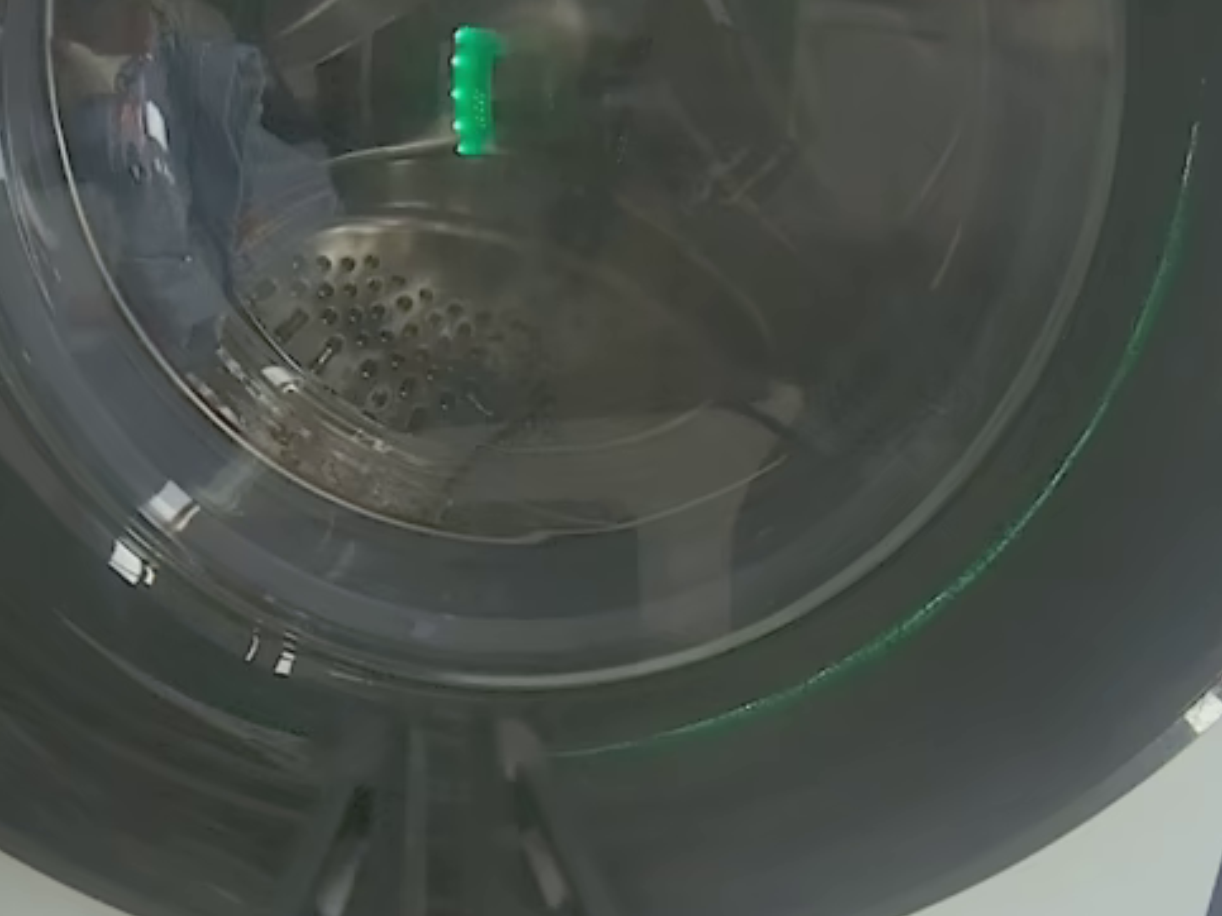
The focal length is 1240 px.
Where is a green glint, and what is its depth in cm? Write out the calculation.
Location: (469, 36)
Opposite edges: (468, 156), (478, 27)
Size in the image = sqrt((478 - 468)^2 + (156 - 27)^2) = 129 px
Physical size ≈ 3.5 cm
Distance = focal length * physical size / size in the image = 1240 * 3.5 / 129 = 33.6 cm
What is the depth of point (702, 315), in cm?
37.2
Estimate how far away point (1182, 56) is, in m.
0.291
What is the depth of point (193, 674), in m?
0.400
